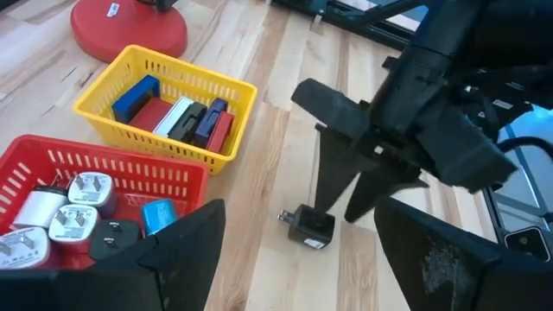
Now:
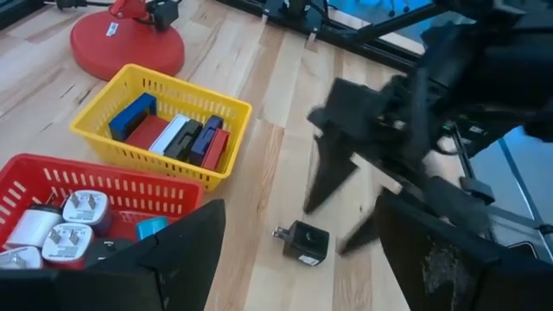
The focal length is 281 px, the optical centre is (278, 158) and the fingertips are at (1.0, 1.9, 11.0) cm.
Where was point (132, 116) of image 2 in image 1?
[135, 98]
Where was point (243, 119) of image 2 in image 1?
[247, 102]
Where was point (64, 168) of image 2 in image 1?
[68, 149]
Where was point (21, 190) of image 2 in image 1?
[25, 171]
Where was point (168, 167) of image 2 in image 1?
[173, 149]
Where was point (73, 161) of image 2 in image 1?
[77, 143]
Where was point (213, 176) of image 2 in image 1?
[218, 159]
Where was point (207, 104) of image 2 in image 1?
[212, 87]
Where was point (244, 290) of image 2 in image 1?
[249, 272]
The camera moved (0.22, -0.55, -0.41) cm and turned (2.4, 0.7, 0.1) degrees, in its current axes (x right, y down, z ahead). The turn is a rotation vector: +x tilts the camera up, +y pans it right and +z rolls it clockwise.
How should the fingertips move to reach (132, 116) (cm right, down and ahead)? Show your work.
Match in image 1: (135, 98)
Lens distortion: small
With the camera's turn undone = (135, 98) rotated by (-2.4, -0.7, -0.1) degrees = (132, 110)
Parallax in y = 110 - 116 = -6 px, too small to triangulate
Depth by eye ≈ 30.4 cm
Right of the camera = (x - centre x) · depth / focal length = (132 - 278) · 30.4 / 281 = -15.8 cm
Down from the camera = (y - centre y) · depth / focal length = (116 - 158) · 30.4 / 281 = -4.5 cm
Offset = (right, down, depth) - fingertips = (-15.8, -4.5, 30.4) - (1.0, 1.9, 11.0) = (-16.8, -6.4, 19.4) cm
Between the fingers? no
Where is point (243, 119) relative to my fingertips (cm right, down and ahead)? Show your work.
Match in image 1: (247, 102)
Lens distortion: small
With the camera's turn undone = (247, 102) rotated by (-2.4, -0.7, -0.1) degrees = (244, 114)
Parallax in y = 114 - 119 = -5 px, too small to triangulate
Depth by eye ≈ 32.8 cm
Right of the camera = (x - centre x) · depth / focal length = (243 - 278) · 32.8 / 281 = -4.1 cm
Down from the camera = (y - centre y) · depth / focal length = (119 - 158) · 32.8 / 281 = -4.6 cm
Offset = (right, down, depth) - fingertips = (-4.1, -4.6, 32.8) - (1.0, 1.9, 11.0) = (-5.1, -6.5, 21.8) cm
Between the fingers? no
